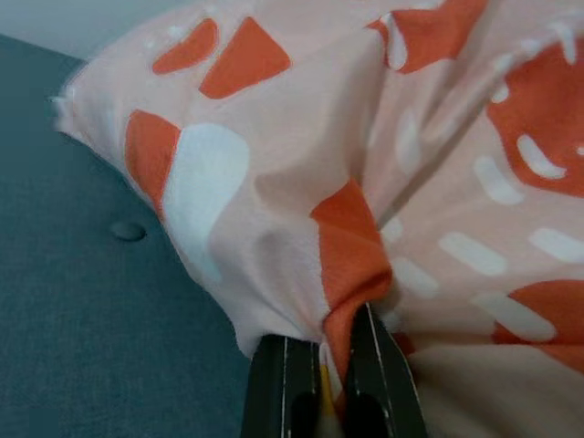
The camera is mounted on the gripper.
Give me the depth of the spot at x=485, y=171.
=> 104 millimetres.
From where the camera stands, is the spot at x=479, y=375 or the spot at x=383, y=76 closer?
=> The spot at x=479, y=375.
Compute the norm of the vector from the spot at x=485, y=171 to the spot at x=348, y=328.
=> 64 millimetres.
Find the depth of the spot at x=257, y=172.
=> 86 millimetres.
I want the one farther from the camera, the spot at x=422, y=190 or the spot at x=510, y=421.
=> The spot at x=422, y=190.
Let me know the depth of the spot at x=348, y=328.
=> 73 millimetres.
